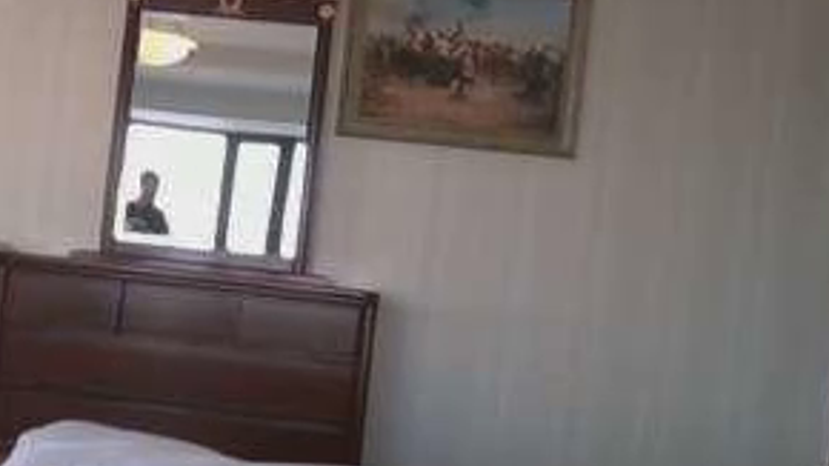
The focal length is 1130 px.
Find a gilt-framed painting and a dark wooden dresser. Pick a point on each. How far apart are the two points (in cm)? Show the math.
Gilt-framed painting: pixel (467, 55), depth ≈ 372.0 cm
Dark wooden dresser: pixel (244, 364), depth ≈ 328.6 cm
Gap across the image ≈ 121.4 cm
Depth gap = 372.0 - 328.6 = 43.4 cm
Distance = √(gap across the image² + depth gap²) = √(121.4² + 43.4²) = 128.9 cm
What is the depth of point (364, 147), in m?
3.733
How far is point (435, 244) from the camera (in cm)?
371.9
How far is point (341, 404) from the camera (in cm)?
327.9
